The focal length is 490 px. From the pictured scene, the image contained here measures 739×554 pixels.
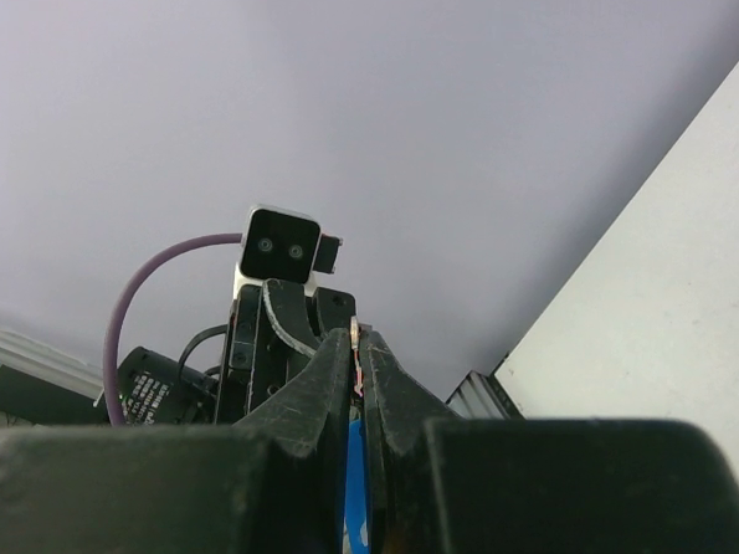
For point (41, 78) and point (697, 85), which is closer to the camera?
point (41, 78)

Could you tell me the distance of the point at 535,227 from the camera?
0.786m

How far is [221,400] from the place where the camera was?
0.769 ft

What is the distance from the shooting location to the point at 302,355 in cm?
22.0

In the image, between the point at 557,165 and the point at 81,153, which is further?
the point at 557,165

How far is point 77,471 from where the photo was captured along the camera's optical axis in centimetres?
3.1

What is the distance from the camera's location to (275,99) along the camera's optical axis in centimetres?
65.2

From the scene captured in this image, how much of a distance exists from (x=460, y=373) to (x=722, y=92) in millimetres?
576

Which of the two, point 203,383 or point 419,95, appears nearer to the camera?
point 203,383

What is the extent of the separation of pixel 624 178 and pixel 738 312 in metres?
0.320

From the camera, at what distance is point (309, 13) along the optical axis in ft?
2.036

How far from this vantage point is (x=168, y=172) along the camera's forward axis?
2.180ft

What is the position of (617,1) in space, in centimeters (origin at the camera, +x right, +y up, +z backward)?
(34.5, 38.3, -67.7)

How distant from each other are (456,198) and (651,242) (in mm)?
276

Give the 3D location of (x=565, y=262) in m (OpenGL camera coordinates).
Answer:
(0.327, 0.024, -0.818)

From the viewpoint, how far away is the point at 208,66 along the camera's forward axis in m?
0.624

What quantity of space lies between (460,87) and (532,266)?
0.312 meters
